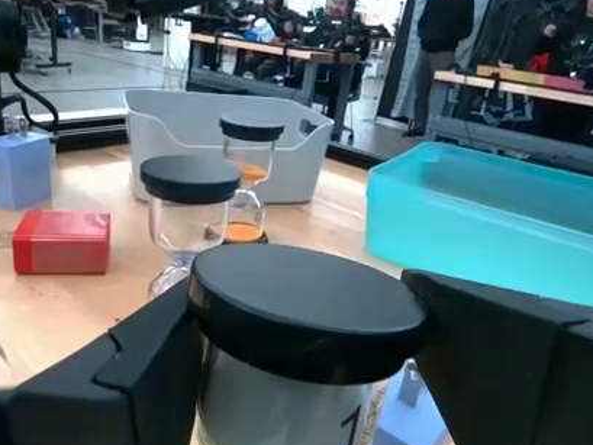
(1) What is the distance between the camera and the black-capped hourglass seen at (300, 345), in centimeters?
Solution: Approximately 7.3 centimeters.
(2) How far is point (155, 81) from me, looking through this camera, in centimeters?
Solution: Approximately 503.2 centimeters.
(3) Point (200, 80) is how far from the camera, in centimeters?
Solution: Approximately 368.5 centimeters.
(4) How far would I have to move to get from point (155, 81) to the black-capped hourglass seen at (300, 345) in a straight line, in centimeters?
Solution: Approximately 542.2 centimeters.
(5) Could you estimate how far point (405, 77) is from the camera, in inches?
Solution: Approximately 211.9 inches.
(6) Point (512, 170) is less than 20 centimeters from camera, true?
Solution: No.
